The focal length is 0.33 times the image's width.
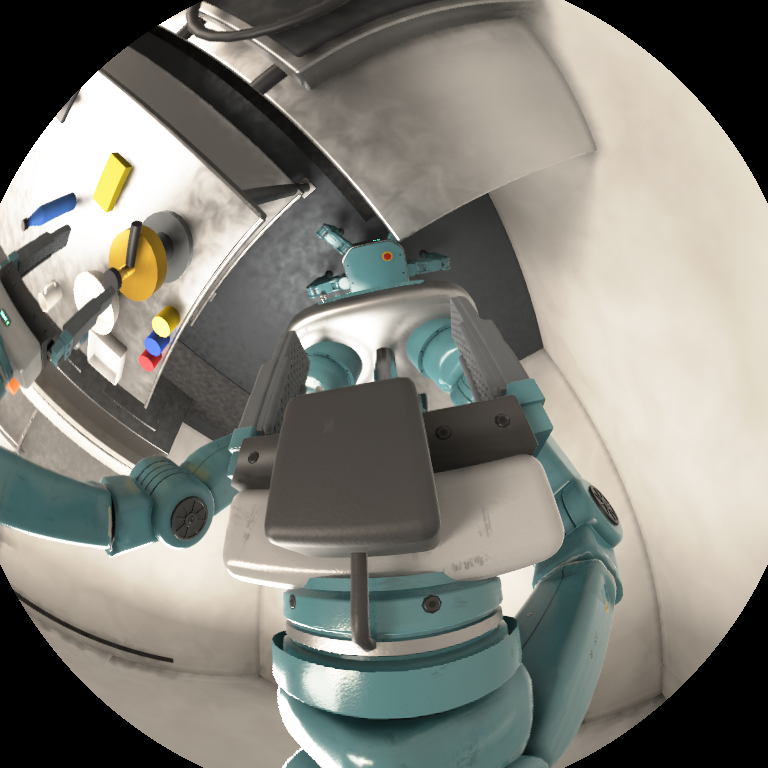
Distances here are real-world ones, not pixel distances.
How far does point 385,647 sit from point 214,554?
9.935ft

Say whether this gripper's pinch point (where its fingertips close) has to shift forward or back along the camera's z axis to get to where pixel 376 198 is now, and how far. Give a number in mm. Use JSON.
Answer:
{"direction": "forward", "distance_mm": 223}

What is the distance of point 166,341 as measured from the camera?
56.4cm

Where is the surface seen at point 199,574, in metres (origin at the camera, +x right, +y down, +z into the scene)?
(-1.814, 1.873, 1.542)

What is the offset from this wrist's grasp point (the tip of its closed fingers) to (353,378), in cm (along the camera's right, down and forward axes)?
(-6.4, 2.0, 42.4)

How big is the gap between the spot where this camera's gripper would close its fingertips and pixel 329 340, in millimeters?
433

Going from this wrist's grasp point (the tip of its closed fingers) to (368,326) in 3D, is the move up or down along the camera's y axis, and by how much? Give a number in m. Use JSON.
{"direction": "up", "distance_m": 0.093}

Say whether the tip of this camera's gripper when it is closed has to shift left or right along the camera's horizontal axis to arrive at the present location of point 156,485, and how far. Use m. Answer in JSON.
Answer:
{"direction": "left", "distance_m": 0.234}

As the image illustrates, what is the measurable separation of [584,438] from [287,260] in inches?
81.96

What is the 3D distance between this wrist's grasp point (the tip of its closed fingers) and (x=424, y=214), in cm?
38.6

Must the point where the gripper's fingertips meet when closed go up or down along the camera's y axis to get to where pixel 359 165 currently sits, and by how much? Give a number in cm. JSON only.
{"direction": "up", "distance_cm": 34.8}

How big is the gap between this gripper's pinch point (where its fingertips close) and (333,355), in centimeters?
40.6

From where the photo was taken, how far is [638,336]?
498 millimetres

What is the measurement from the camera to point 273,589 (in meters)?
1.898

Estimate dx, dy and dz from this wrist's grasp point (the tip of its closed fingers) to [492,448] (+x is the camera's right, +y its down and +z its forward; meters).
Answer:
(0.035, 0.050, -0.092)

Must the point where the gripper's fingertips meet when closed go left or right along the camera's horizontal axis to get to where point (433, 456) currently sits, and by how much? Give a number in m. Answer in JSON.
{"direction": "right", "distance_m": 0.019}

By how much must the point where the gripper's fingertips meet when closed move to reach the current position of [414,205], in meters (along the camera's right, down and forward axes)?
(0.062, -0.296, 0.235)

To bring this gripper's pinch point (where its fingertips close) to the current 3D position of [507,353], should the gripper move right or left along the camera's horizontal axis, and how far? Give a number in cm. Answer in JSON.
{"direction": "right", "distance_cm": 5.8}

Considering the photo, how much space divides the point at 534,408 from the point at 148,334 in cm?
94.6

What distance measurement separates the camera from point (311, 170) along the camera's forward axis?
913 millimetres
